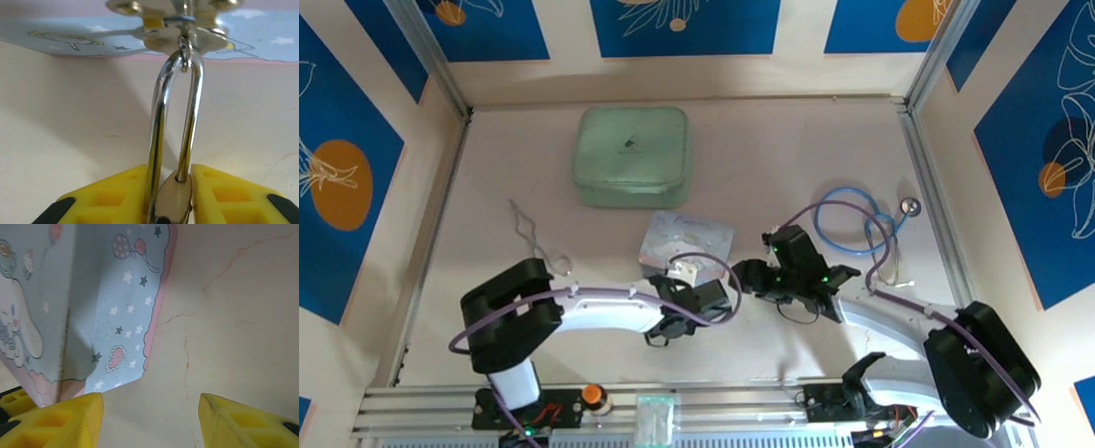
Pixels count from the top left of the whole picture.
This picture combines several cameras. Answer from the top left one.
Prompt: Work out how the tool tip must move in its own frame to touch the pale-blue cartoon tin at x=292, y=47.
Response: Travel 0.04 metres to the right, 0.06 metres up and 0.00 metres back.

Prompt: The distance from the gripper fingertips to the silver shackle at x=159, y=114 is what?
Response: It's 0.04 metres.

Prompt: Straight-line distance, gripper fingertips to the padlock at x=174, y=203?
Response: The gap is 0.02 metres.

